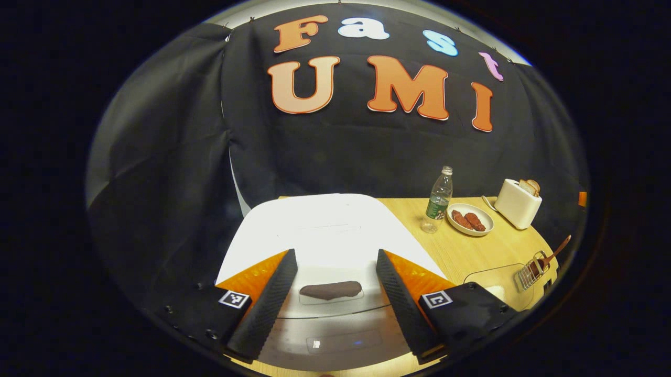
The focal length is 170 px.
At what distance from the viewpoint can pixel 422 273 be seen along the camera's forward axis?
0.318ft

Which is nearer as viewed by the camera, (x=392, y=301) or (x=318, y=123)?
(x=392, y=301)

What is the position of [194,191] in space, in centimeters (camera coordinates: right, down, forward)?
(-56.9, 0.6, 50.8)

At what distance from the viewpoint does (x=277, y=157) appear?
2.555ft

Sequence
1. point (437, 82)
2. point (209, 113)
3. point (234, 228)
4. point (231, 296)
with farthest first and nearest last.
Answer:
point (234, 228) → point (209, 113) → point (437, 82) → point (231, 296)

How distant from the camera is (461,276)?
0.863 feet

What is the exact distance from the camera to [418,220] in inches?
20.53

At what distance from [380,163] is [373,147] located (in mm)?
87

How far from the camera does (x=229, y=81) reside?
21.40 inches

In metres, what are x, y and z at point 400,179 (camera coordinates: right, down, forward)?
(0.301, -0.055, 0.722)

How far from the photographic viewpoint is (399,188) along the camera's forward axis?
2.438 ft

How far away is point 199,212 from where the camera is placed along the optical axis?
53.2 cm

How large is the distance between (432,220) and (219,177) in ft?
2.909

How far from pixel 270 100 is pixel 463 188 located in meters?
1.073

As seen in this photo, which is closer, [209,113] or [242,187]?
[209,113]

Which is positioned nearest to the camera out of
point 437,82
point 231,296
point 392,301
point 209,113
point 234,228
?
point 231,296

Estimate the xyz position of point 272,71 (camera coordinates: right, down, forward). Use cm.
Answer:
(-27.9, -60.7, 53.3)

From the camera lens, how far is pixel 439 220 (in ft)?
1.370

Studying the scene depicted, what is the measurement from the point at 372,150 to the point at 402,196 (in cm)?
29.5

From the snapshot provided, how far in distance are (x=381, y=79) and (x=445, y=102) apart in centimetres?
30.6

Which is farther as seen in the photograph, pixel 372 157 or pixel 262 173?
pixel 262 173

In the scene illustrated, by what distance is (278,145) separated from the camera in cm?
73.5

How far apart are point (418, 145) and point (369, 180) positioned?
0.939 feet
